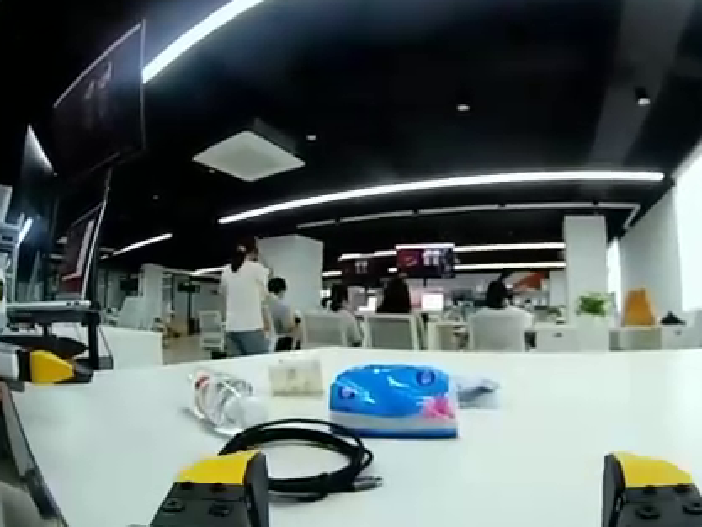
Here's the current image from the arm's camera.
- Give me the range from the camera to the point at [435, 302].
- 4.05 m
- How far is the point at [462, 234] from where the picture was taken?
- 4.95 m
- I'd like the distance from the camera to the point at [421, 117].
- 3.24 m
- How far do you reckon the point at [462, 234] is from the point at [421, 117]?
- 2.20 m
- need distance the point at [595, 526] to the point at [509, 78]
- 3.13 m
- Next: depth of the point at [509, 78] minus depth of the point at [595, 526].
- 2.36 m
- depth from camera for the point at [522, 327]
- 2.66 m
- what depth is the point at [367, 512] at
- 0.19 m
